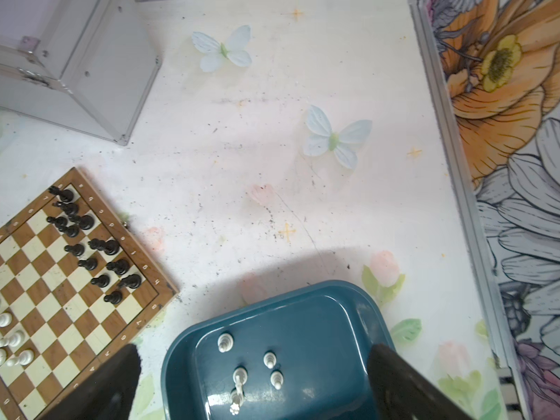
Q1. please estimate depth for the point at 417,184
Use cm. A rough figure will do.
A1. around 38 cm

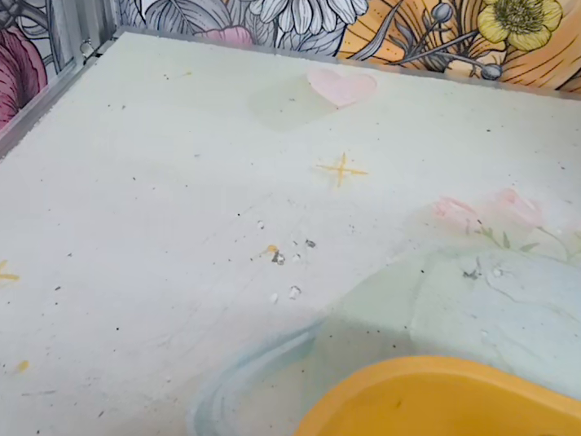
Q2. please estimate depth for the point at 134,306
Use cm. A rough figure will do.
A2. around 26 cm

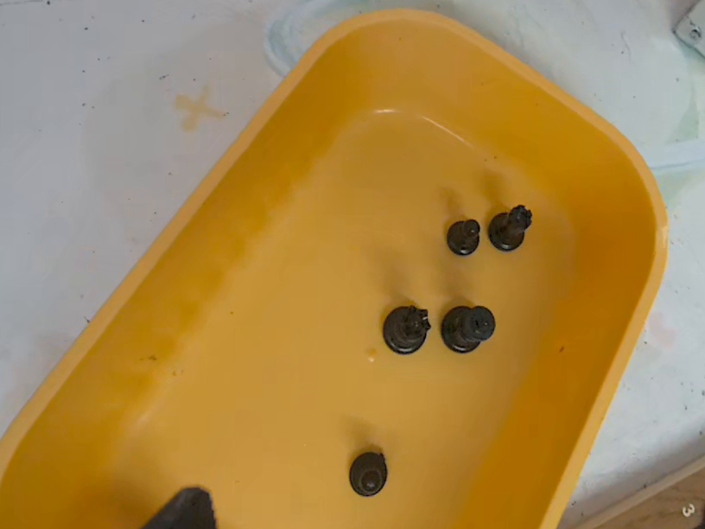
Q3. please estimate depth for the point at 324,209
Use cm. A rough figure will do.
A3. around 28 cm

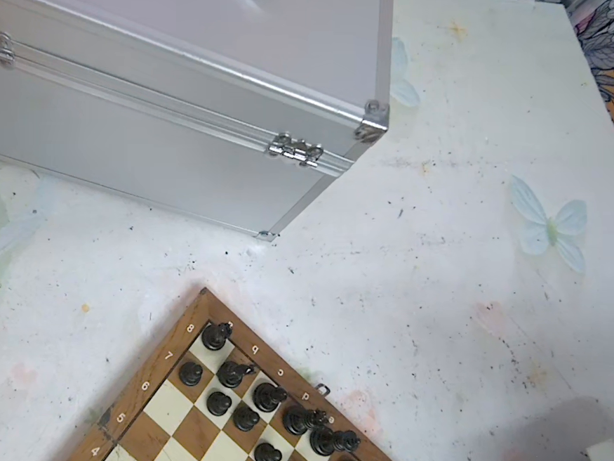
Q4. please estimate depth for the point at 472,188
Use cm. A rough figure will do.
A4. around 54 cm

